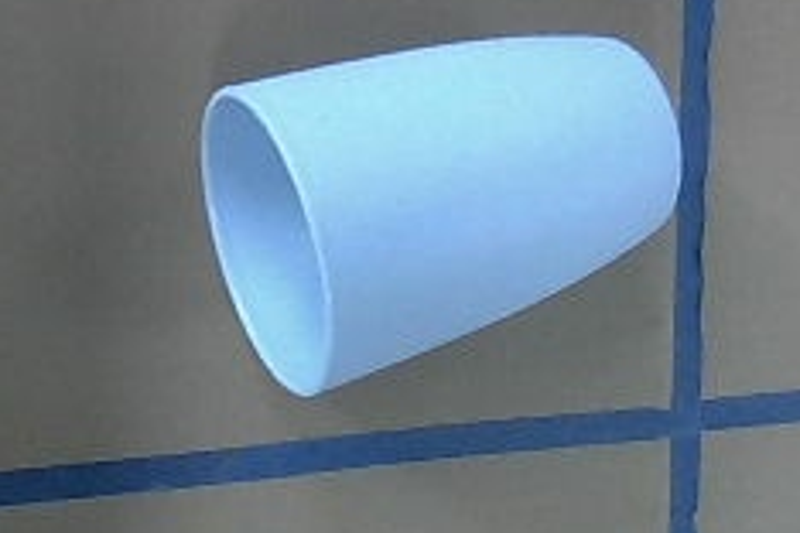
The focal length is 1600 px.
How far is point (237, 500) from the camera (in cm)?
44.4
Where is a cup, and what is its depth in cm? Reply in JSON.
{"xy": [411, 193], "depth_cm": 36.6}
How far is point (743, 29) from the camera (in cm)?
45.6
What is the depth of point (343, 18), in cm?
42.7
